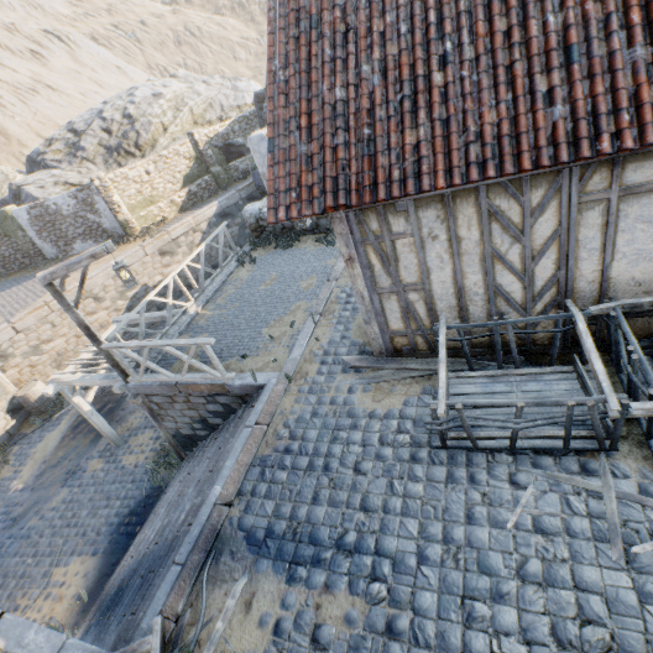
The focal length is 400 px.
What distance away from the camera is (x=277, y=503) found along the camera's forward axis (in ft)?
18.1

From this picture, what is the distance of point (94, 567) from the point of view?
9481mm

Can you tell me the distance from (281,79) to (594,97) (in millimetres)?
4170

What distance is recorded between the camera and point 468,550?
4.32 metres

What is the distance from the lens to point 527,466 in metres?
4.86

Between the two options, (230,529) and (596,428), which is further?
(230,529)

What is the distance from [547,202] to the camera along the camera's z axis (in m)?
4.79

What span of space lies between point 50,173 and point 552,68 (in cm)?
2871

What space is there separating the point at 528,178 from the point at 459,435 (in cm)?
331

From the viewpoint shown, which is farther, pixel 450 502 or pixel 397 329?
pixel 397 329

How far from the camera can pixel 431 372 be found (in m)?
6.53

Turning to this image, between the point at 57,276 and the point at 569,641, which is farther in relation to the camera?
the point at 57,276

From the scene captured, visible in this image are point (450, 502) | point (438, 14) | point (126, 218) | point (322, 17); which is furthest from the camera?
point (126, 218)

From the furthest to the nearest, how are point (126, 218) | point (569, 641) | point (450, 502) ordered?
point (126, 218) → point (450, 502) → point (569, 641)

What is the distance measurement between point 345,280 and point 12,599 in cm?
1124

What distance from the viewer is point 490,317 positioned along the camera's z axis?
6.04 m

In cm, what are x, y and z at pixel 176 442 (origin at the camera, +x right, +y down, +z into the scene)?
(-410, 317, 1075)

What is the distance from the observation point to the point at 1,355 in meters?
15.4

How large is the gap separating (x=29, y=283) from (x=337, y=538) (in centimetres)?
2180

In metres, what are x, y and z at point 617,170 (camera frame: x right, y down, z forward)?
(3.19, -1.71, 4.38)

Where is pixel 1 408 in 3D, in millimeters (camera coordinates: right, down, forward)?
(-12650, 3220, 15301)

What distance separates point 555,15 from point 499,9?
0.65m

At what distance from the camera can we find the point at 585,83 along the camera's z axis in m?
4.38
